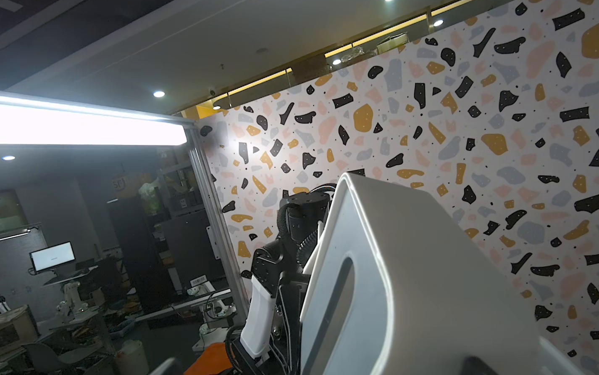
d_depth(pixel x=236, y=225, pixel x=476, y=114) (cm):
22.1
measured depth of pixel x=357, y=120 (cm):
75.2
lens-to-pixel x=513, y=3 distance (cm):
60.7
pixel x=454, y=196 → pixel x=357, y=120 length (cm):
31.0
